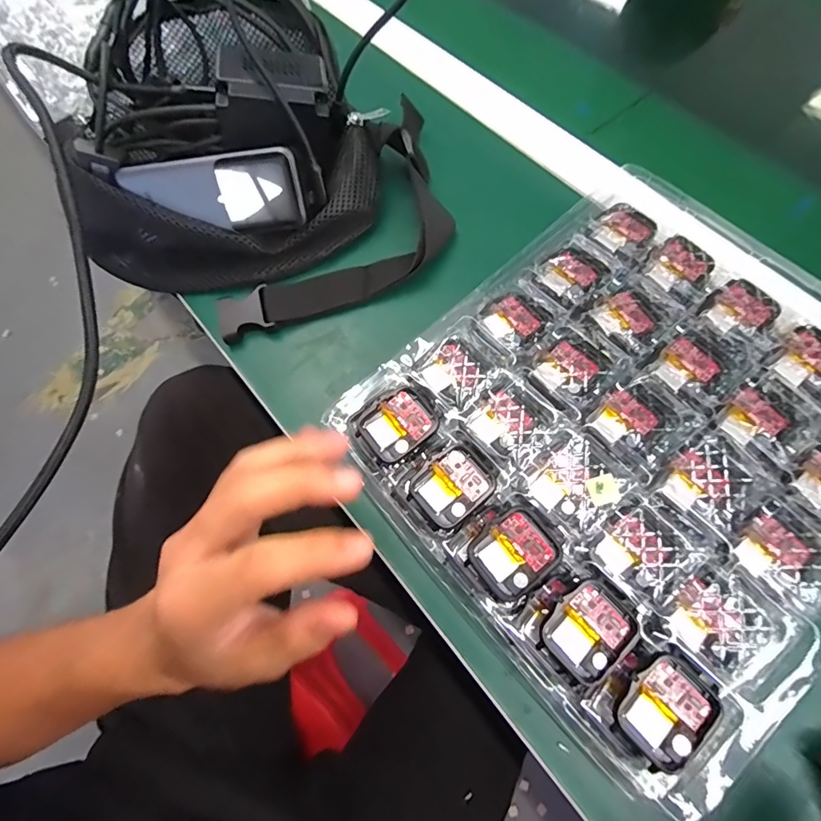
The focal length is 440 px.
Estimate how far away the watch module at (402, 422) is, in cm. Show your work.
Edge pixels: (369, 448), (426, 401)
True size ≈ 4.5 cm
Size in the image = √((426 - 369)² + (448 - 401)²) = 74 px
Distance = focal length × true size / size in the image = 440 × 4.5 / 74 = 26.8 cm
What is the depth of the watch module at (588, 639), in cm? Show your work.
Edge pixels: (557, 661), (617, 601)
True size ≈ 4.3 cm
Size in the image = √((617 - 557)² + (661 - 601)²) = 85 px
Distance = focal length × true size / size in the image = 440 × 4.3 / 85 = 22.3 cm
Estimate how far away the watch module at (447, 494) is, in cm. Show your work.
Edge pixels: (425, 514), (478, 464)
True size ≈ 4.2 cm
Size in the image = √((478 - 425)² + (514 - 464)²) = 73 px
Distance = focal length × true size / size in the image = 440 × 4.2 / 73 = 25.3 cm
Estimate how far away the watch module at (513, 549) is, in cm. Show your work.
Edge pixels: (484, 582), (544, 531)
True size ≈ 4.3 cm
Size in the image = √((544 - 484)² + (582 - 531)²) = 79 px
Distance = focal length × true size / size in the image = 440 × 4.3 / 79 = 23.9 cm
